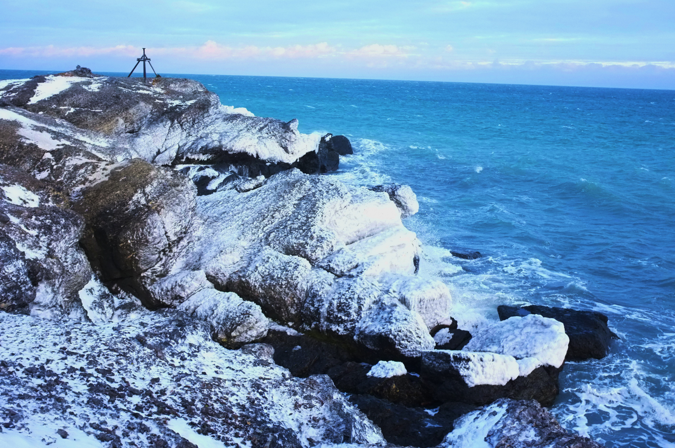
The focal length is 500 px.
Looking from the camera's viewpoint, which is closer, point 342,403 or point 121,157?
point 342,403

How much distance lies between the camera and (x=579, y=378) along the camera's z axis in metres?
14.2

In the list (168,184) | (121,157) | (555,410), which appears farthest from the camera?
(121,157)

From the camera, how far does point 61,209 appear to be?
13967mm

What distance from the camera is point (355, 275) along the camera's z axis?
50.4 ft

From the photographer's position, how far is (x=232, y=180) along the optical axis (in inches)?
926

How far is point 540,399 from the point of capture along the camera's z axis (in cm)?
1289

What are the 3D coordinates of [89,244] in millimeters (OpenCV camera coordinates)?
(-7550, 612, 15055)

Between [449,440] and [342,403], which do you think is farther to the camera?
[342,403]

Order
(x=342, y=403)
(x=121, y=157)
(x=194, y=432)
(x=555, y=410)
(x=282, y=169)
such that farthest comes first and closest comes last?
1. (x=282, y=169)
2. (x=121, y=157)
3. (x=555, y=410)
4. (x=342, y=403)
5. (x=194, y=432)

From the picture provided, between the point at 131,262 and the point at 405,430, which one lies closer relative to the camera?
the point at 405,430

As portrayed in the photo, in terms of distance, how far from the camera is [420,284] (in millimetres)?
15265

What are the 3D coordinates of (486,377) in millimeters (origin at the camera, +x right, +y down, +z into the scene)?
(3581, 3684, 12127)

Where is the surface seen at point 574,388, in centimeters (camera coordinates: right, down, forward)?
(644, 447, 1375)

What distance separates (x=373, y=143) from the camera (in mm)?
52150

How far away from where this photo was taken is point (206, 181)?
23.8 meters

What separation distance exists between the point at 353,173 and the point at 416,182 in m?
4.79

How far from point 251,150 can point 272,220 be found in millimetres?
9368

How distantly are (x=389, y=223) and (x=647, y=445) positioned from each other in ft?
33.7

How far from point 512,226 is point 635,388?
14.5m

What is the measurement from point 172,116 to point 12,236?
16629mm

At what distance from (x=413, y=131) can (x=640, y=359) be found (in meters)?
49.9

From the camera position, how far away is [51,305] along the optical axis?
12.2m
